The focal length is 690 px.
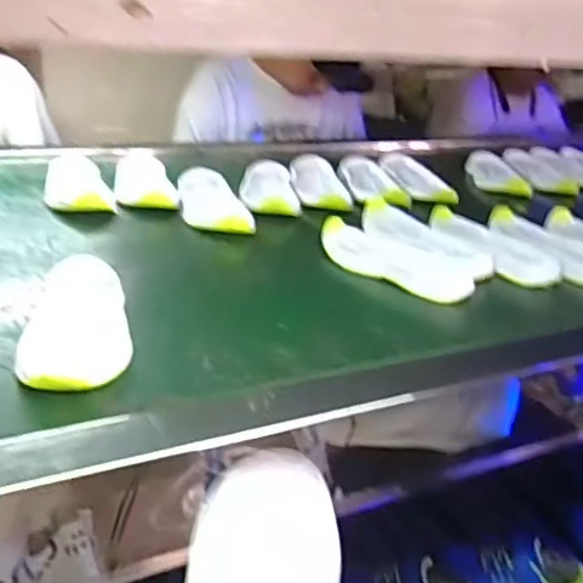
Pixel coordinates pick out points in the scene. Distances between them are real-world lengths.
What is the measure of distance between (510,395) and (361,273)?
0.756 m

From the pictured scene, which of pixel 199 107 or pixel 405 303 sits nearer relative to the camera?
pixel 405 303

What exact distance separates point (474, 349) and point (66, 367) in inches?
12.16

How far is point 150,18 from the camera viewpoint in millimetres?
116

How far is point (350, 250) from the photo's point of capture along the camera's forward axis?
0.703 metres

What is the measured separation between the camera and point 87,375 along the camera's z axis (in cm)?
45.5

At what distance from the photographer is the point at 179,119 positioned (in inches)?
67.87

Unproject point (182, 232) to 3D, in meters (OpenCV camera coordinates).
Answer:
(-0.118, -0.065, 0.740)

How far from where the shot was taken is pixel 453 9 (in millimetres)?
142

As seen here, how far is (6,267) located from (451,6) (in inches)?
21.54

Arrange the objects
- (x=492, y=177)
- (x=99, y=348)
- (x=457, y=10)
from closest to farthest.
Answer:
(x=457, y=10), (x=99, y=348), (x=492, y=177)

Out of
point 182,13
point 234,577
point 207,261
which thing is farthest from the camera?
point 207,261

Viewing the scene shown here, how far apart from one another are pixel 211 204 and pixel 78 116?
3.905ft

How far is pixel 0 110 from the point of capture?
1.442 meters

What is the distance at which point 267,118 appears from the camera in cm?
179.0

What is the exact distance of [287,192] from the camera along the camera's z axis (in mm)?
883

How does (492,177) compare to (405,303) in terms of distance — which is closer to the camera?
(405,303)

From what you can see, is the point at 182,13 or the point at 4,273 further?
the point at 4,273

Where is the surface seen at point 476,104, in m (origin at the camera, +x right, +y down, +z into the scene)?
(0.577, -0.582, 2.135)

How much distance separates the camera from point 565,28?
161 millimetres

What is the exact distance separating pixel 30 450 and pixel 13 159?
0.668 meters

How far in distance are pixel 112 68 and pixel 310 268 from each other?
4.335ft

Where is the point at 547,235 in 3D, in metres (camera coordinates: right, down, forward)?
(0.306, -0.067, 0.828)
